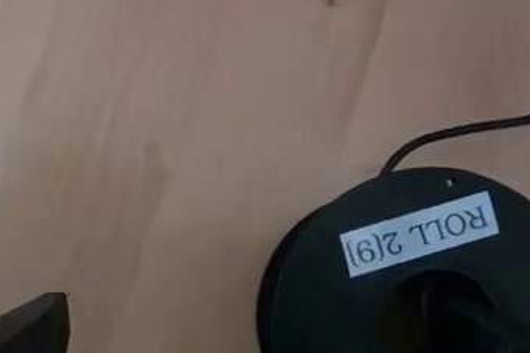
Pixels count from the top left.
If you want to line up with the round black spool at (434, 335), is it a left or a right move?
right

